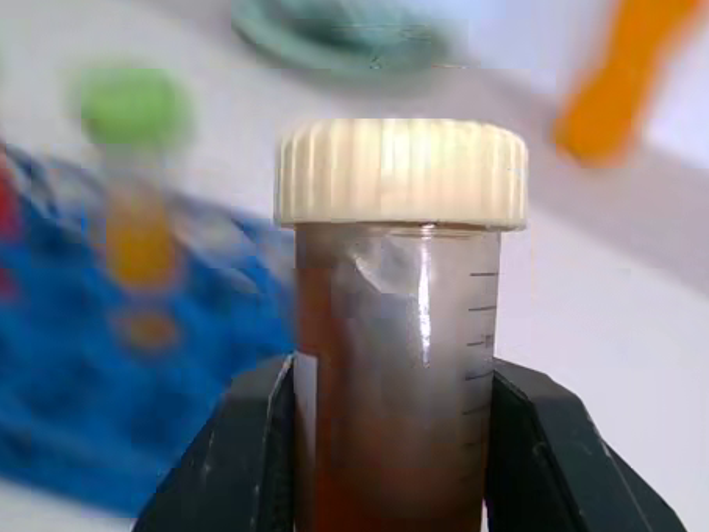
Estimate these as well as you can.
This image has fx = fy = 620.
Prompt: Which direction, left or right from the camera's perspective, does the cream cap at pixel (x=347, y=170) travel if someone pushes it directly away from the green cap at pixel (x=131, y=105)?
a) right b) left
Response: a

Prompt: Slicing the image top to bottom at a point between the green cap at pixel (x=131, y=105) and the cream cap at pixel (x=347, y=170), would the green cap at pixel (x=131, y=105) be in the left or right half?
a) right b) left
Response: b

